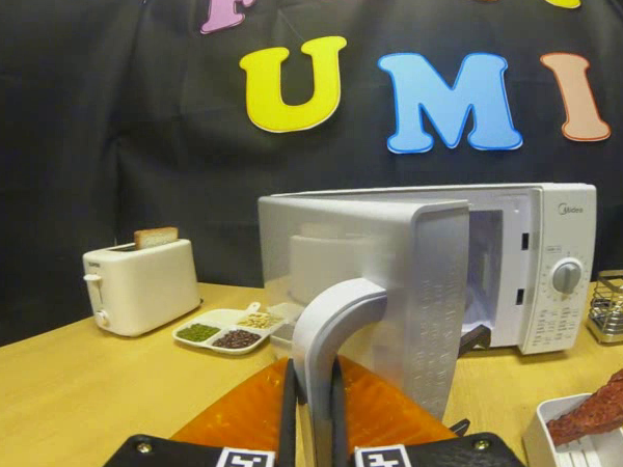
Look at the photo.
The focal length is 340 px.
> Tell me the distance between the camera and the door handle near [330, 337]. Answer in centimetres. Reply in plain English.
The camera is separated from the door handle near [330, 337] by 12.3 centimetres.
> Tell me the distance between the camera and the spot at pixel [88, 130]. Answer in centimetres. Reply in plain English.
The camera is separated from the spot at pixel [88, 130] by 86.9 centimetres.
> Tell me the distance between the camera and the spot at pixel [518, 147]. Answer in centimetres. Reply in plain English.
The camera is separated from the spot at pixel [518, 147] by 67.3 centimetres.
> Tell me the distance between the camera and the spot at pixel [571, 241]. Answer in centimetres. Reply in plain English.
The camera is separated from the spot at pixel [571, 241] by 28.8 centimetres.
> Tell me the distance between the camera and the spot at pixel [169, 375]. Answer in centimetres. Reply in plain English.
The camera is separated from the spot at pixel [169, 375] by 39.5 centimetres.
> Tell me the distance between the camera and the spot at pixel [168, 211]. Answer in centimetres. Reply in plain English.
The camera is separated from the spot at pixel [168, 211] by 96.3 centimetres.
